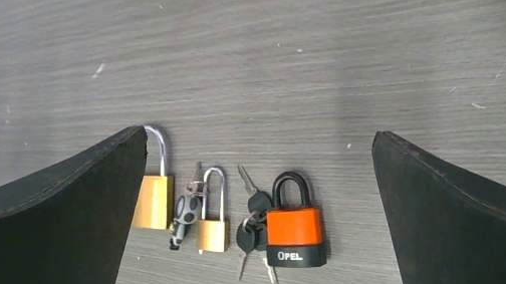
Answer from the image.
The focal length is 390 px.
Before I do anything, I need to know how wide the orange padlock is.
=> My estimate is 4.2cm.
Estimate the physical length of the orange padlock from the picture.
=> I'd guess 7.0cm.
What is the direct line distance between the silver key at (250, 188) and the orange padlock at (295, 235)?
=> Looks like 6.3cm.
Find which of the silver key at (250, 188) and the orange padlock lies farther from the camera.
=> Looks like the silver key.
